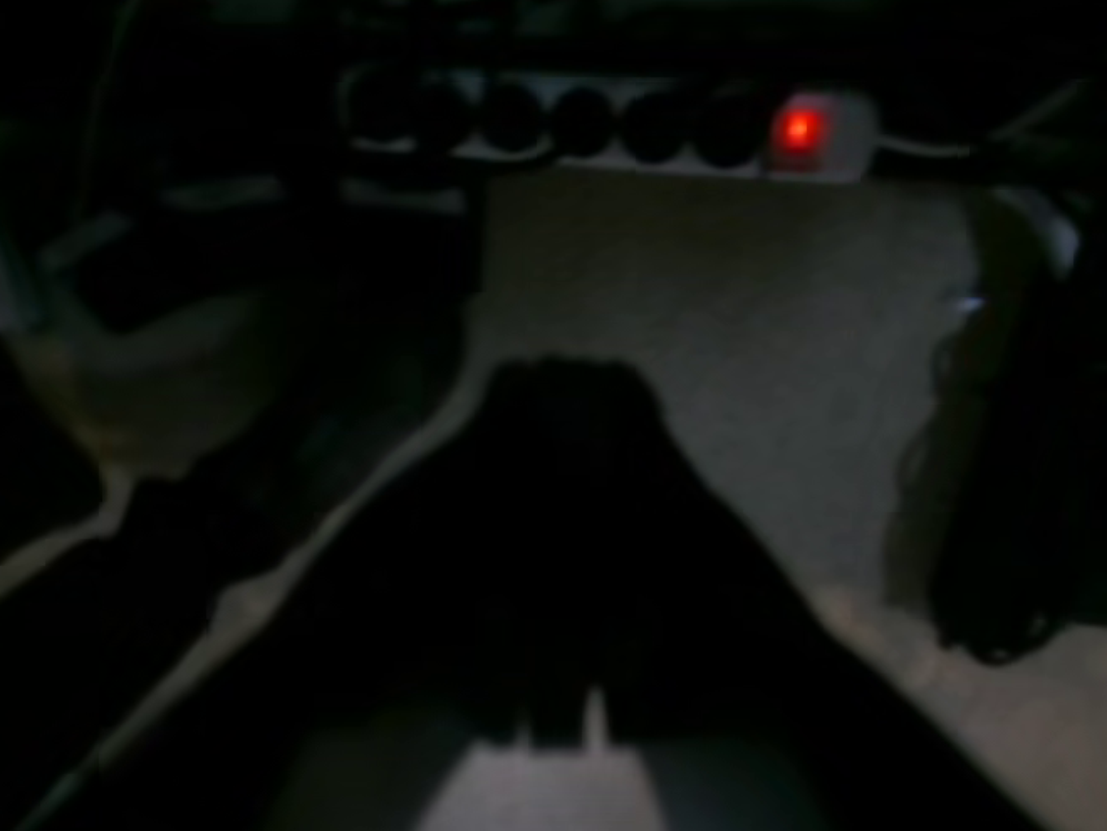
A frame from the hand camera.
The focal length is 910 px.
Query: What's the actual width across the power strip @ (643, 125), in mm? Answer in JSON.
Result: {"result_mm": 50}
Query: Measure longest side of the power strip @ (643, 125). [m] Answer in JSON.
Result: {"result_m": 0.320}
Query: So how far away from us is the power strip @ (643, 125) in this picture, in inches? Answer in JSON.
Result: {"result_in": 20.8}
